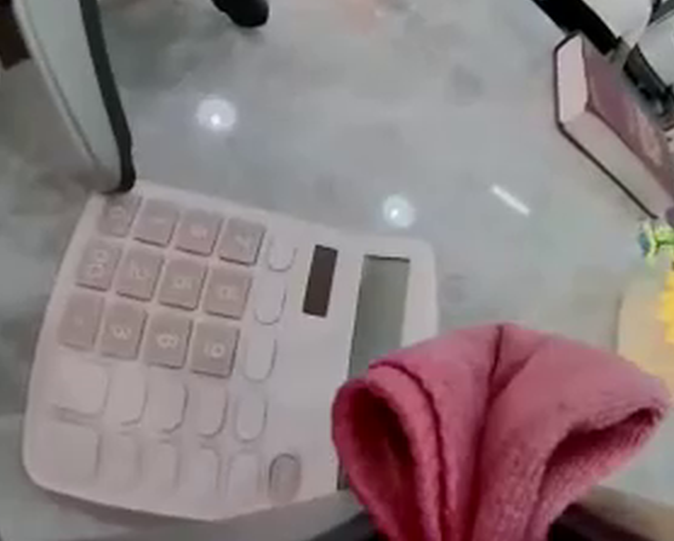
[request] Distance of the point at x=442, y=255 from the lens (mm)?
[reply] 217 mm
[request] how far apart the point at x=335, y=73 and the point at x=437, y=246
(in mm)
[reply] 129 mm
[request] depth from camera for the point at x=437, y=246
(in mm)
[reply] 217 mm
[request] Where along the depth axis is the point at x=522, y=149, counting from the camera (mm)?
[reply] 281 mm
